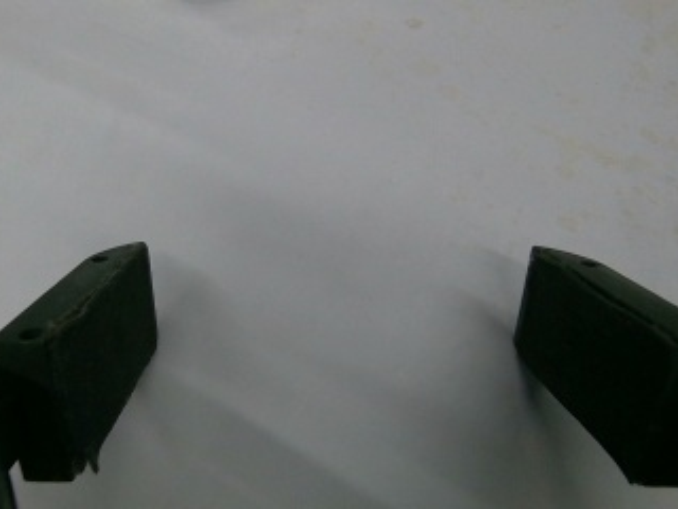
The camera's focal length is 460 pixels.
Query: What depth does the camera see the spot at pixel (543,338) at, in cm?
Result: The estimated depth of the spot at pixel (543,338) from the camera is 8.7 centimeters.
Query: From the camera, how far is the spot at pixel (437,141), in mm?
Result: Measured from the camera, the spot at pixel (437,141) is 133 millimeters away.
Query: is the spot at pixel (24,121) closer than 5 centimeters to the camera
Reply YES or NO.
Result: NO.
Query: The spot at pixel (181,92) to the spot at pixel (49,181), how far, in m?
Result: The straight-line distance between the spot at pixel (181,92) and the spot at pixel (49,181) is 0.045 meters.
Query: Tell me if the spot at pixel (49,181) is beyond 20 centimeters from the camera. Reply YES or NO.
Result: NO.
